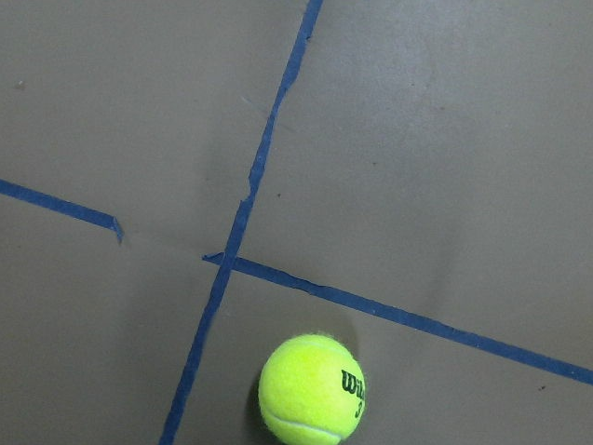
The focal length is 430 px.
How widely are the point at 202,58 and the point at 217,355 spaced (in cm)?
22.3

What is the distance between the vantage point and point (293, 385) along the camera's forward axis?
25.4 centimetres

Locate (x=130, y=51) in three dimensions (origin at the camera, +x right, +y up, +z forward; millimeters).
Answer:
(-127, 131, 330)

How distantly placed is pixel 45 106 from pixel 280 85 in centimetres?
18.1

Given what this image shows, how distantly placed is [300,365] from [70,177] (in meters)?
0.221

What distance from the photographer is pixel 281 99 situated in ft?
1.065

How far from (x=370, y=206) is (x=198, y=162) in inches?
5.20

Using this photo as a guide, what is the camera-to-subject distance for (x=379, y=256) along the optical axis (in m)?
0.316

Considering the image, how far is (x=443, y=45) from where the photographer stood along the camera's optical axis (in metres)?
0.324

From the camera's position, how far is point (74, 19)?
33.2 centimetres

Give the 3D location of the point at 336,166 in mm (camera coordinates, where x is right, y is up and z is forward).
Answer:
(30, 42, 321)

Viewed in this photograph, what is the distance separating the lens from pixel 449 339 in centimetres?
31.2

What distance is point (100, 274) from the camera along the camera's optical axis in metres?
0.320

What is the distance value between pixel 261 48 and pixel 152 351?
0.240 metres

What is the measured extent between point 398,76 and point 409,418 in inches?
9.88

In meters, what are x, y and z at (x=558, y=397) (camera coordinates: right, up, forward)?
(0.188, -0.126, 0.308)

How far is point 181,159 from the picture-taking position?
324mm

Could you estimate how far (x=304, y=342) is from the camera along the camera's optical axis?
0.273m
